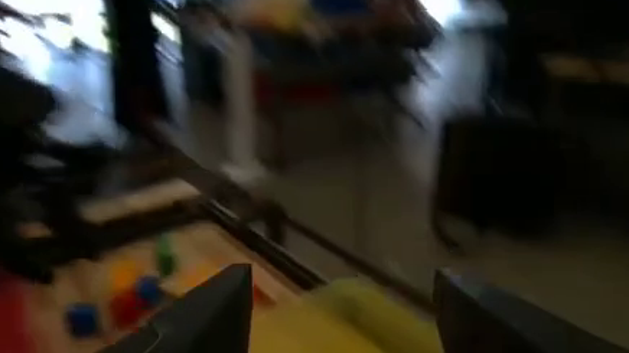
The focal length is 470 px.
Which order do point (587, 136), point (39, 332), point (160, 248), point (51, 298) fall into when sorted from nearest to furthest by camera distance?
point (39, 332) → point (51, 298) → point (160, 248) → point (587, 136)

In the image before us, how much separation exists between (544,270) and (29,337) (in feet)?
7.185

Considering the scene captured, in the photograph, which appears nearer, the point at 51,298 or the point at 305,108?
the point at 51,298

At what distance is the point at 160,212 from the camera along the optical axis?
2.663ft

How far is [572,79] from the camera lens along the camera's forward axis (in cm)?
265.3

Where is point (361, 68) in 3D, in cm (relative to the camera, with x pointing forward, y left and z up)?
(372.0, -36.0, 83.6)

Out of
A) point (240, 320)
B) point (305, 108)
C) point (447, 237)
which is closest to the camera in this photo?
point (240, 320)

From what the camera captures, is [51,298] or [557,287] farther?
[557,287]

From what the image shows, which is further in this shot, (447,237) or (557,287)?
(447,237)

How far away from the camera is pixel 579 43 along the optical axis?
2713 mm

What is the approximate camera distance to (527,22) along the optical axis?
2.787m

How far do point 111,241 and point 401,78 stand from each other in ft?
11.384

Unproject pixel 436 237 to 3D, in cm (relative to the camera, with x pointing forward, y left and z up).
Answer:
(247.9, -64.0, -32.2)

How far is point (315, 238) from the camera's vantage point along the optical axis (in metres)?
2.452

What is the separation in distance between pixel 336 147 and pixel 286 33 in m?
1.038

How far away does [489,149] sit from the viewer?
7.921 ft

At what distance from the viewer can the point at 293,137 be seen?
3.651m

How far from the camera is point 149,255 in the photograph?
0.699 metres

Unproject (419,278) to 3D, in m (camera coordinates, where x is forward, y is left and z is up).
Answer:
(2.117, -0.471, -0.466)

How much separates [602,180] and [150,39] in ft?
10.022

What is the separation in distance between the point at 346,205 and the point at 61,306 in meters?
2.324

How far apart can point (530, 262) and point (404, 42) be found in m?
2.125

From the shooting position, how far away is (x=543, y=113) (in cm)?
278.5
